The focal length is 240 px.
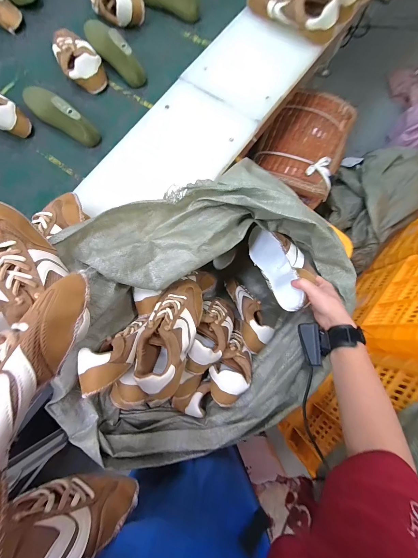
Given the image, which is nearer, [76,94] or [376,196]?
[76,94]

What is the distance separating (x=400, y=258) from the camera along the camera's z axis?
1.047 meters

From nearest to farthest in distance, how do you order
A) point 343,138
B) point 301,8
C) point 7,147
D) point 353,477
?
point 353,477 < point 301,8 < point 7,147 < point 343,138

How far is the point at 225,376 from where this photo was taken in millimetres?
489

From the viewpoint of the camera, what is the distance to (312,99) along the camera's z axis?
0.765 meters

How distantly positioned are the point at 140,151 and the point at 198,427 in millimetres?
641

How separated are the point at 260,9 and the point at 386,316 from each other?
0.966 m

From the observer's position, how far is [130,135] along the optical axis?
585 mm

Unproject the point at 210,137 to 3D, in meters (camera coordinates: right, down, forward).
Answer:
(0.005, -0.339, 0.583)

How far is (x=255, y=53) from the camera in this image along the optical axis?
62.2 centimetres

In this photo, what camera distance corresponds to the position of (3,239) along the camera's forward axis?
0.347m

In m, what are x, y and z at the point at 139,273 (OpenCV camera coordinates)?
(-0.132, -0.010, 0.460)

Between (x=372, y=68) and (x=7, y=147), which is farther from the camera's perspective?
(x=372, y=68)

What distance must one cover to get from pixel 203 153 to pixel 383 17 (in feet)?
7.953

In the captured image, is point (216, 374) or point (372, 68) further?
point (372, 68)

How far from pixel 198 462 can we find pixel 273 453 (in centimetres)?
58.6

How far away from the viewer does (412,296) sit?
2.476 feet

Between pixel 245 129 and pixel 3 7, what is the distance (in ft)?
2.774

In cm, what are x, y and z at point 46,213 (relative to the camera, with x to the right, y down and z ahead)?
(-30.3, -12.2, 45.4)

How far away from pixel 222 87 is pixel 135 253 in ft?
1.613

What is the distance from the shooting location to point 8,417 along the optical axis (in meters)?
0.166

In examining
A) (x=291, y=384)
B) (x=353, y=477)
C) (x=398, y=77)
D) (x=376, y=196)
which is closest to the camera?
(x=353, y=477)

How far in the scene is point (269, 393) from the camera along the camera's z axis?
465 millimetres
